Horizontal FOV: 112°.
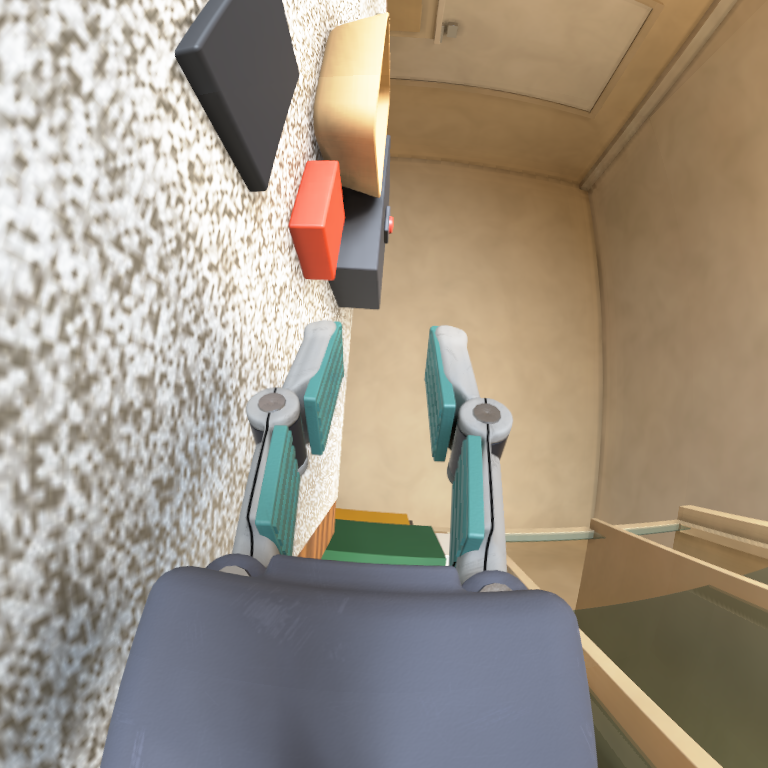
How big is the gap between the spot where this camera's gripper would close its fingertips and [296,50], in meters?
0.19

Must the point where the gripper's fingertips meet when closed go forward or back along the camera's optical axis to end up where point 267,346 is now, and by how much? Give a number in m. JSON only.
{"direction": "forward", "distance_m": 0.064}

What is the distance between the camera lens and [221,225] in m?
0.13

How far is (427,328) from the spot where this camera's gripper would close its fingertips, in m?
3.08

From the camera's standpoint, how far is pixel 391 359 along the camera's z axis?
313.8 cm

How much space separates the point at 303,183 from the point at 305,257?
0.158ft

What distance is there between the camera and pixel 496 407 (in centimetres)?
10.3

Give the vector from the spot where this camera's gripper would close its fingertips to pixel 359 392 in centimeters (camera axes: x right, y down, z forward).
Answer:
(-19.4, 7.1, 297.4)

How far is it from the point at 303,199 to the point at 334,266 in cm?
5.6

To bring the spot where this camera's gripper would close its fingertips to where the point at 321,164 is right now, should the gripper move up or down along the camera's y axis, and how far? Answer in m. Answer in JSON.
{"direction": "up", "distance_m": 0.138}

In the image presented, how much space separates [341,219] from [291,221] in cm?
6.6

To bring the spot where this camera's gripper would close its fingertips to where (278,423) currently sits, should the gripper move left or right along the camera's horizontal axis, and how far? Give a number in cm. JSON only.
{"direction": "left", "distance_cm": 2.7}

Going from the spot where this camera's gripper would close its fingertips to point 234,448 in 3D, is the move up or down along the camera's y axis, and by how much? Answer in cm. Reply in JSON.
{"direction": "down", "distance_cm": 3.2}

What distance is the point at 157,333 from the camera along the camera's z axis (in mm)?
97

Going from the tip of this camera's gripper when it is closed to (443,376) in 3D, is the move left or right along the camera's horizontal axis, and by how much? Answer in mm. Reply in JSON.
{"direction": "right", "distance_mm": 18}

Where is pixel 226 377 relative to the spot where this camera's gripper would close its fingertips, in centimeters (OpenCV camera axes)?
(-6.3, 0.1, 1.3)

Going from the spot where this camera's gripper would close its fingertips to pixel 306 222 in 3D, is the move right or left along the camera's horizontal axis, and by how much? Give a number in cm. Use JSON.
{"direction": "left", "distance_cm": 4.4}

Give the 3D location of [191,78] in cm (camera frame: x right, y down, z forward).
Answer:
(-5.6, -8.9, 8.0)

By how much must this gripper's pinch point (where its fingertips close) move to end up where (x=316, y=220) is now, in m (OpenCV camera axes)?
(-0.038, -0.090, 0.074)

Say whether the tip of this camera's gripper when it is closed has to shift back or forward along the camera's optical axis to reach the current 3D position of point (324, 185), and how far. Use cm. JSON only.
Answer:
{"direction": "forward", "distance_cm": 8.3}
